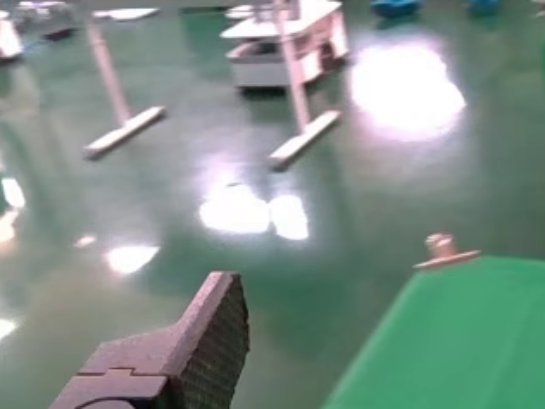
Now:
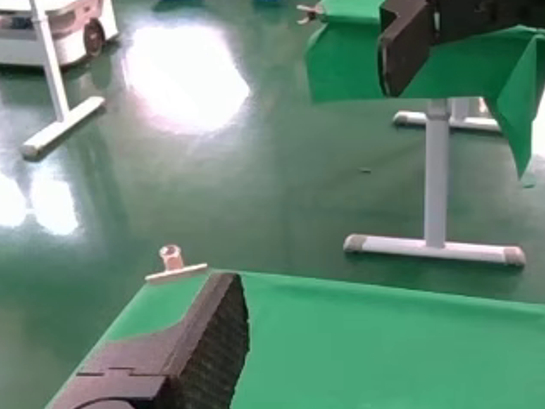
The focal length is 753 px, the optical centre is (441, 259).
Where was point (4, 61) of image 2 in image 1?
[252, 84]
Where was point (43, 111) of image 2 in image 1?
[286, 126]
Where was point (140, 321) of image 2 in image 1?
[416, 307]
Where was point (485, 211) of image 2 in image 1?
out of view
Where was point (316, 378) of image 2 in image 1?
out of view
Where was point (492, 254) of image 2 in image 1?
out of view
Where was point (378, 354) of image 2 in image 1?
out of view
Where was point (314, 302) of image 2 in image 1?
out of view
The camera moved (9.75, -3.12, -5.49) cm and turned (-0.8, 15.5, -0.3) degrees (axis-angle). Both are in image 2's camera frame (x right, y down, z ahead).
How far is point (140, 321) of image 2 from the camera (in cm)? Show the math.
In image 1: (416, 307)
Lens distortion: small
Corrected for the turn = (416, 307) rotated by (0.8, -15.5, 0.3) degrees = (205, 298)
Disparity in x = 205 - 140 = 65 px
Pixels from centre = 205 - 441 = -236 px
Depth = (focal length * move right - pixels from centre * move ahead) / disparity = (753 * 9.75 - (-236) * (-5.49)) / 65 = (7341.75 - 1295.64) / 65 = 6046.11 / 65 = 93.0 cm
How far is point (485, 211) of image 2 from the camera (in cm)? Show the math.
In image 1: out of view, so can't triangulate
Depth ~ 290.3 cm
